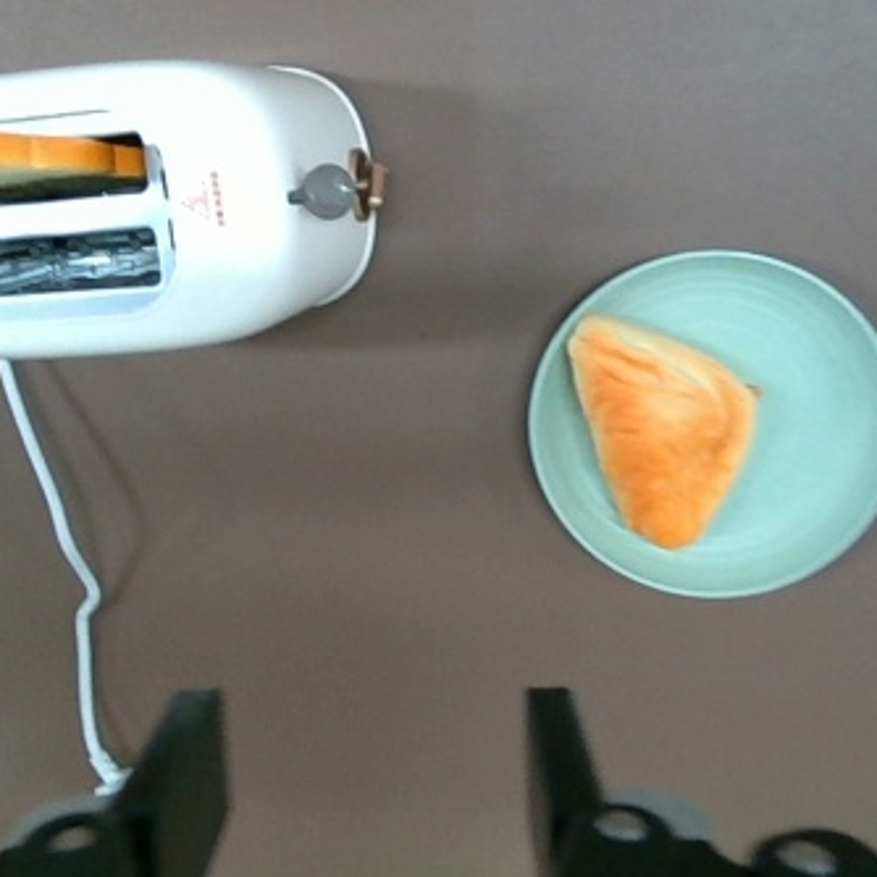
Prompt: Which horizontal direction does the toaster take toward the pastry wedge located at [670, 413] in this image, right or left?
Response: right

Prompt: With respect to the image's vertical axis, is the pastry wedge displaced down or up from the toaster?
Response: down

Prompt: Is the pastry wedge narrow enough for the jaws at an opening of 7 inches? Yes or no?
Response: yes

